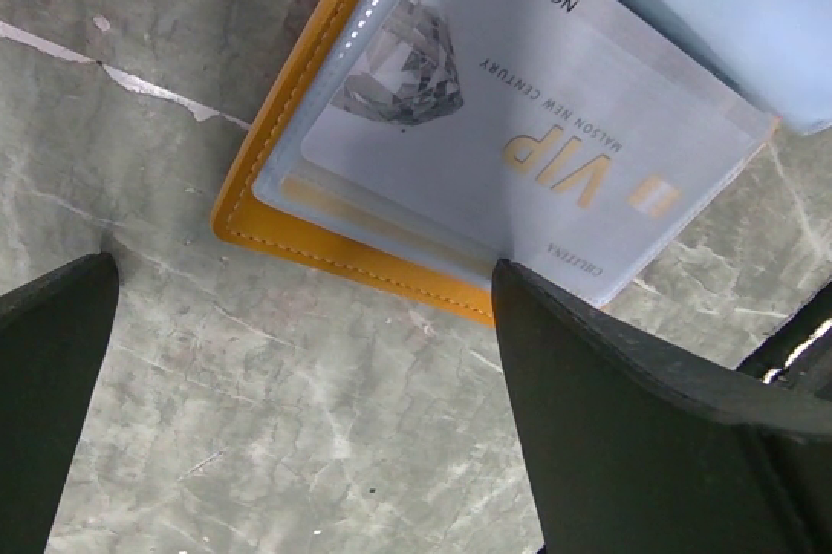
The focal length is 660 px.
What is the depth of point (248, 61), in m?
0.13
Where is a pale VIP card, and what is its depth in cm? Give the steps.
Location: (526, 120)
Edges: (456, 233), (625, 8)
Size in pixels = sqrt((625 - 456)**2 + (233 - 8)**2) = 281 px
Actual size ~ 5.4 cm
Distance from the camera = focal length * actual size / size in pixels = 660 * 5.4 / 281 = 12.7 cm
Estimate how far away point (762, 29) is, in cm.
12.3
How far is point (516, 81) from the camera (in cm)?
12.4
